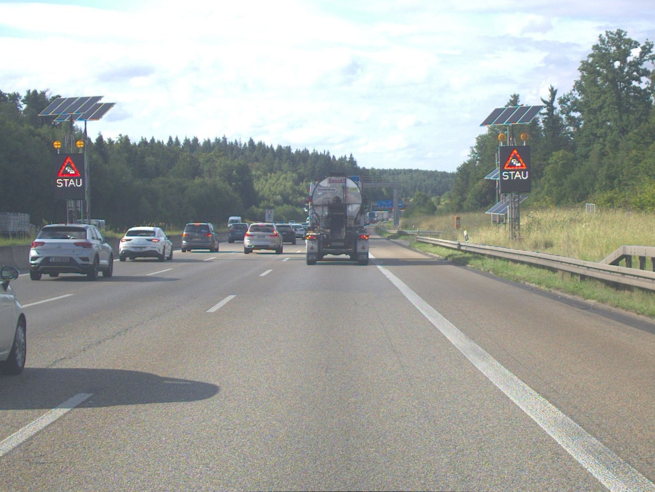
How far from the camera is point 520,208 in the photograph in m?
62.5

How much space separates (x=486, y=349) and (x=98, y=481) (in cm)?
1024

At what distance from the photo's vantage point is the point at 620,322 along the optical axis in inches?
938

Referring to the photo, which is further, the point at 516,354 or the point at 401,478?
the point at 516,354

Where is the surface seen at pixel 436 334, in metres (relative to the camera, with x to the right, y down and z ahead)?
(1.60, 1.29, 20.68)

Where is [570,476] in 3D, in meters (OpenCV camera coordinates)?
(1.52, 1.43, 8.79)

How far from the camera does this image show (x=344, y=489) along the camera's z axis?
8.38 metres

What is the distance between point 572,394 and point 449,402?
4.07 feet

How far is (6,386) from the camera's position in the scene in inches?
521

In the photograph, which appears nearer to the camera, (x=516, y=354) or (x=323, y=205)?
(x=516, y=354)

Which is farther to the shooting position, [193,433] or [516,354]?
[516,354]

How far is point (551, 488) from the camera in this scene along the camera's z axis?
8.53m

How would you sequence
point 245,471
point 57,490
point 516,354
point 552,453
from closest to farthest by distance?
point 57,490
point 245,471
point 552,453
point 516,354

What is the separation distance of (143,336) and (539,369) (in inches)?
266

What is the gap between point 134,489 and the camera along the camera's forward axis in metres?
8.41

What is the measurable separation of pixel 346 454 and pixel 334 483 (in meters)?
1.16

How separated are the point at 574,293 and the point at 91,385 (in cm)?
1976

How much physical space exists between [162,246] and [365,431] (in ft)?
151

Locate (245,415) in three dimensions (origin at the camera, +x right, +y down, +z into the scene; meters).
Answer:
(-0.67, 1.39, 11.61)

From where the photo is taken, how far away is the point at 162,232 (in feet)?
186

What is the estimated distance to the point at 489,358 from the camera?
16889 mm

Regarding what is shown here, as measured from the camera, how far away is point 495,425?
1116cm

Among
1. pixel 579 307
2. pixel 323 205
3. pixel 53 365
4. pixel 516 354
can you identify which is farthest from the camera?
pixel 323 205
